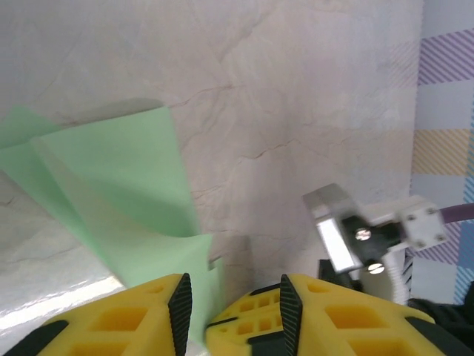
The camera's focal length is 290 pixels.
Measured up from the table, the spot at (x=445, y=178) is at 4.6 centimeters.
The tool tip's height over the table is 7.3 centimeters.
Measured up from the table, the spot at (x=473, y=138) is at 8.1 centimeters.
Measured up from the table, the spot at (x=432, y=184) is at 2.6 centimeters.
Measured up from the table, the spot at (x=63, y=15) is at 0.0 centimeters.
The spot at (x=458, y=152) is 6.2 centimeters above the table.
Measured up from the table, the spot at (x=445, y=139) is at 4.0 centimeters.
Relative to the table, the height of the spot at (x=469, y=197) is 8.4 centimeters.
